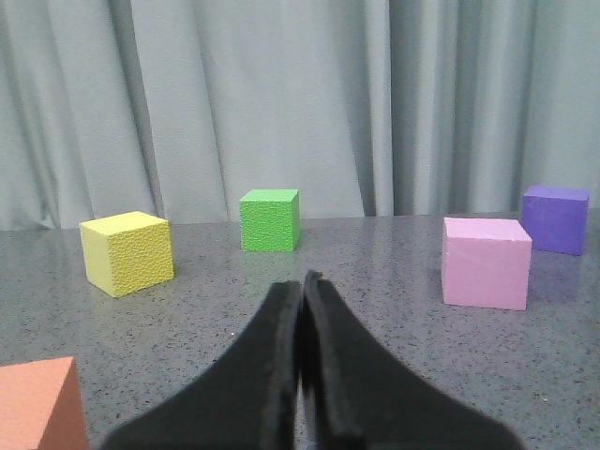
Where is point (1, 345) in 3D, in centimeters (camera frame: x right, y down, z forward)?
(-22.2, 10.5, 34.3)

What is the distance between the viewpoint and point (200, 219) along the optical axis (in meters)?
0.657

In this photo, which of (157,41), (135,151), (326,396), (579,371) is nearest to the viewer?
(326,396)

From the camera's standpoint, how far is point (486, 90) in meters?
0.641

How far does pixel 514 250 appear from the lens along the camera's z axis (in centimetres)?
36.1

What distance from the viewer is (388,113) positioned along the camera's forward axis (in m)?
0.637

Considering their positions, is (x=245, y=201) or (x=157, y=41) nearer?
(x=245, y=201)

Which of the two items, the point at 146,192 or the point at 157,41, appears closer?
the point at 157,41

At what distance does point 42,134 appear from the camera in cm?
63.2

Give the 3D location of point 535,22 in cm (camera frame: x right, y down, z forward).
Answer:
(32.0, -24.8, 63.2)

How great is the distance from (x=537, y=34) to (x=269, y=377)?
703mm

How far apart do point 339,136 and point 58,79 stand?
0.383 meters

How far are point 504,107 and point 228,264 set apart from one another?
439mm

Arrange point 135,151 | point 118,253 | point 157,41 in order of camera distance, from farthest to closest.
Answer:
point 135,151 → point 157,41 → point 118,253

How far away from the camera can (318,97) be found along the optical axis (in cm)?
62.8

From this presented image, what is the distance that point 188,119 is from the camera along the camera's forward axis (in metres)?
0.623

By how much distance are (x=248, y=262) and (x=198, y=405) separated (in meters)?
0.432

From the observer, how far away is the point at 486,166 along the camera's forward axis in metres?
0.664

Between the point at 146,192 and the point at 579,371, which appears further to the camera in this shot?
the point at 146,192

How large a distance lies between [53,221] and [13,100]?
0.563ft

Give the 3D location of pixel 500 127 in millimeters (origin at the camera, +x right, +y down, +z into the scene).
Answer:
(280, -108, 649)

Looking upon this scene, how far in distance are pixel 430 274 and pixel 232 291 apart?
191 mm

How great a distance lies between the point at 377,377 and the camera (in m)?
0.073
